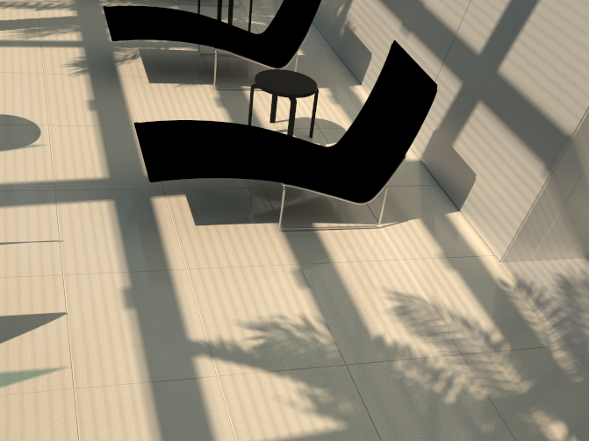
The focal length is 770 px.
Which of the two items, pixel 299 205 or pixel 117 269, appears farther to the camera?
pixel 299 205

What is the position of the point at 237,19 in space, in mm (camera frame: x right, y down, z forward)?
(-681, -2370, 10198)

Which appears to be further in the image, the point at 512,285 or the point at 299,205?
the point at 299,205

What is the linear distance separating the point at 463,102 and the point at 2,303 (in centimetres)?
419

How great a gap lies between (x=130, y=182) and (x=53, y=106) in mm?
1506

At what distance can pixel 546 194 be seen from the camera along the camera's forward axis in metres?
5.83

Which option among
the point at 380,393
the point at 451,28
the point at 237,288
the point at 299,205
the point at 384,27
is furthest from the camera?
the point at 384,27

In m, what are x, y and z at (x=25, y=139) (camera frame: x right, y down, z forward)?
(-2.23, -0.64, 6.82)

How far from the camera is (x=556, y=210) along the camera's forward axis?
5939mm

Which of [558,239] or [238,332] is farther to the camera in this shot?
[558,239]

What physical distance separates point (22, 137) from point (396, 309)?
3.57m

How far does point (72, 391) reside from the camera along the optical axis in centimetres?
428

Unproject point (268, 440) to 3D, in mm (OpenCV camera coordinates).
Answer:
(-152, 1201, 4115)

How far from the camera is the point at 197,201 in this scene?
248 inches

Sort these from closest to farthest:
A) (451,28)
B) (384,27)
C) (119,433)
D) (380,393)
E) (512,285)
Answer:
(119,433), (380,393), (512,285), (451,28), (384,27)

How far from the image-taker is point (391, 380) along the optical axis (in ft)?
15.3

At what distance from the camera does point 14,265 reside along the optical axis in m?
5.27

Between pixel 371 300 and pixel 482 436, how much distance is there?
140 centimetres

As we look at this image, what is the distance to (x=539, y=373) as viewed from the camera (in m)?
4.91

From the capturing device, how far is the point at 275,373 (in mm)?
4610

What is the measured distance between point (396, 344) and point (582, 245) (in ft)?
7.01

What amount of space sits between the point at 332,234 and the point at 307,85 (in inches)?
67.3

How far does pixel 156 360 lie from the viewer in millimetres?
4593
